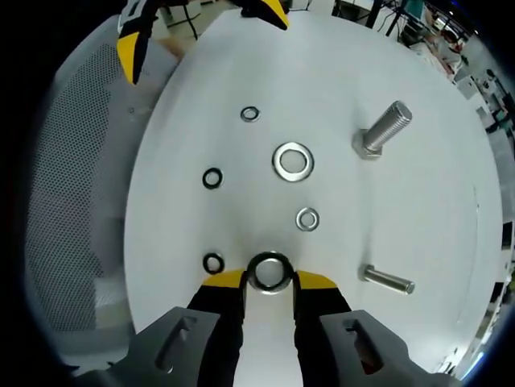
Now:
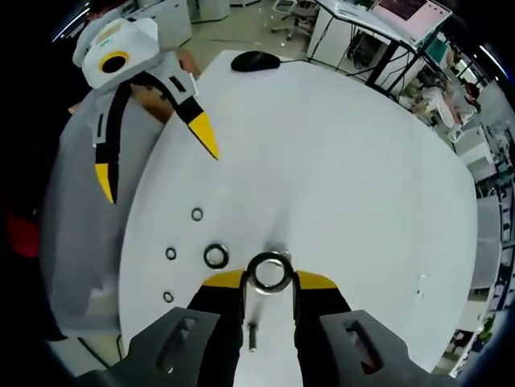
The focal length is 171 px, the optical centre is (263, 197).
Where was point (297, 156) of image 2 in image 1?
[342, 62]
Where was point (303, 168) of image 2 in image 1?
[353, 71]
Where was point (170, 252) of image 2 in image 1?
[210, 177]
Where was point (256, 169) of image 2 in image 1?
[308, 69]
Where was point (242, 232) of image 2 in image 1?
[320, 124]
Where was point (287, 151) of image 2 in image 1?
[331, 58]
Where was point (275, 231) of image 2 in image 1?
[356, 122]
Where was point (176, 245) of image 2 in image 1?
[221, 162]
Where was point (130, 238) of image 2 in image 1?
[140, 182]
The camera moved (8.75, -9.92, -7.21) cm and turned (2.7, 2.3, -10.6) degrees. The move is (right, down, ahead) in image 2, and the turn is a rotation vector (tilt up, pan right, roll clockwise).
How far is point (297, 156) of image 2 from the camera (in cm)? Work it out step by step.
In image 1: (342, 62)
Lens distortion: too large to triangulate
Depth ≈ 25.4 cm
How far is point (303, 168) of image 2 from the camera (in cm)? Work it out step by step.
In image 1: (353, 71)
Lens distortion: too large to triangulate
Depth ≈ 25.0 cm
